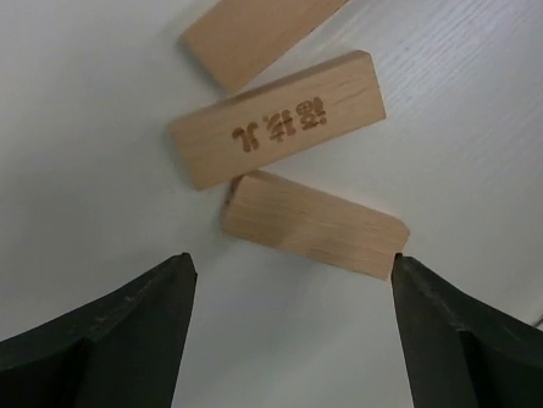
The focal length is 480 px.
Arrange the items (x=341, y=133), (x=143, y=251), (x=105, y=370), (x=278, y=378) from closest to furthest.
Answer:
(x=105, y=370)
(x=341, y=133)
(x=143, y=251)
(x=278, y=378)

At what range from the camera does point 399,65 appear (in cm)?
18.1

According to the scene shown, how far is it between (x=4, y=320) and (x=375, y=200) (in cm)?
15.7

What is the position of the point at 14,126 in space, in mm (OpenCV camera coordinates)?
(-87, -26, 170)

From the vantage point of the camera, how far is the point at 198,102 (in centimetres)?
17.6

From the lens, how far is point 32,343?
0.273ft

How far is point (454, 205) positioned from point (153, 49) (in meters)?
0.140

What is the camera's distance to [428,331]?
0.101 m

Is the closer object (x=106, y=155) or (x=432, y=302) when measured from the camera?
(x=432, y=302)

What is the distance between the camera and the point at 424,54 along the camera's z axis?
0.180 meters

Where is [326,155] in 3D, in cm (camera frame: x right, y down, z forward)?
(2.2, -1.9, 19.0)

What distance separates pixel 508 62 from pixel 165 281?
159 millimetres

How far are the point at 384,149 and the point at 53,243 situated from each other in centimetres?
13.5

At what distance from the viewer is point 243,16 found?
0.507 feet

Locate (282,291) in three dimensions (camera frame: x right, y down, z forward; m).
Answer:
(0.005, 0.039, 0.212)

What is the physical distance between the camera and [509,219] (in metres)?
0.216

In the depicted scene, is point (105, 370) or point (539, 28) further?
point (539, 28)

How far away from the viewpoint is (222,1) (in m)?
0.153

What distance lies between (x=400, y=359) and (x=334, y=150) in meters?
0.119

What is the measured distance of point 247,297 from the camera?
0.690ft

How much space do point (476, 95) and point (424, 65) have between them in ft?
0.091

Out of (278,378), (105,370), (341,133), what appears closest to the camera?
(105,370)

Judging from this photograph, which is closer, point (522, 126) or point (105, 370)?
point (105, 370)
